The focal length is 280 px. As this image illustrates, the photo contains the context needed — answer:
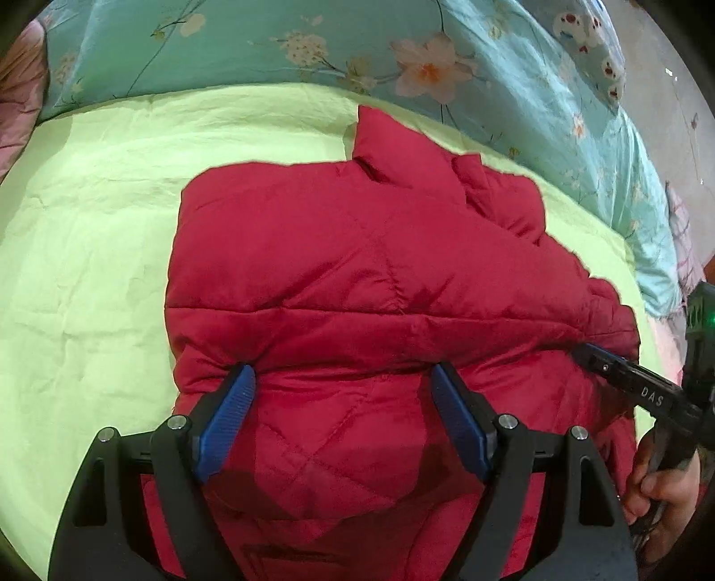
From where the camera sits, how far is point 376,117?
24.3cm

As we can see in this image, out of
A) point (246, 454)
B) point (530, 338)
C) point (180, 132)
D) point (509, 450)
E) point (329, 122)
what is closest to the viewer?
point (509, 450)

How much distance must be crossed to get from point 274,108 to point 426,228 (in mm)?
245

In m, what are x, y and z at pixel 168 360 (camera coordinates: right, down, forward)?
(-0.110, 0.043, 0.145)

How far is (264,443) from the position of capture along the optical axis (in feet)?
0.31

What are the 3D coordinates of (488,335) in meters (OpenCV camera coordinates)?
(0.066, 0.020, 0.113)

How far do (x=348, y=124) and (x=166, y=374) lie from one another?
11.97 inches

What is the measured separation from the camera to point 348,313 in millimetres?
106

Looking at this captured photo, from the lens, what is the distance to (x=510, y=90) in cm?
24.4

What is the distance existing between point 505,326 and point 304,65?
330 millimetres

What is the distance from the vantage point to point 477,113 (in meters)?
0.29

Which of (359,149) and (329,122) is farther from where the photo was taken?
(329,122)

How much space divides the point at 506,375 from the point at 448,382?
4.6 cm

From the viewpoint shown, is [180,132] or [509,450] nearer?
[509,450]

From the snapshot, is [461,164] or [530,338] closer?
[530,338]

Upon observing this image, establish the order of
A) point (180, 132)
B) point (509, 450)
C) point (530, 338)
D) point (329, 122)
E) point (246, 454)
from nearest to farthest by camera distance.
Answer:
point (509, 450) → point (246, 454) → point (530, 338) → point (180, 132) → point (329, 122)

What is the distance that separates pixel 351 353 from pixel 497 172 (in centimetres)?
29.0

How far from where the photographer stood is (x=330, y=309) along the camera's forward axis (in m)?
0.11

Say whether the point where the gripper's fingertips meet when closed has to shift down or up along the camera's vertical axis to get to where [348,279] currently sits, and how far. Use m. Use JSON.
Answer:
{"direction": "up", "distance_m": 0.040}

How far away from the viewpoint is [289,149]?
0.25m

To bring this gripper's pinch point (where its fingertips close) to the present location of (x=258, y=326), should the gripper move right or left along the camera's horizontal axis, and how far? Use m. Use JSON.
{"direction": "left", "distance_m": 0.032}

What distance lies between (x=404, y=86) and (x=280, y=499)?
399 mm

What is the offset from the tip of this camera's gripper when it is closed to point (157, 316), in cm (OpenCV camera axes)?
(-12.5, -1.9, 2.4)

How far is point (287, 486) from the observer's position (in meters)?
0.09

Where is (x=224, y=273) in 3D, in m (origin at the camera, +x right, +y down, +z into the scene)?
(-0.048, -0.008, 0.103)

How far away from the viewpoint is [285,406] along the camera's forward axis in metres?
0.11

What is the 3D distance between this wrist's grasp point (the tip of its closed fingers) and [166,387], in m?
0.11
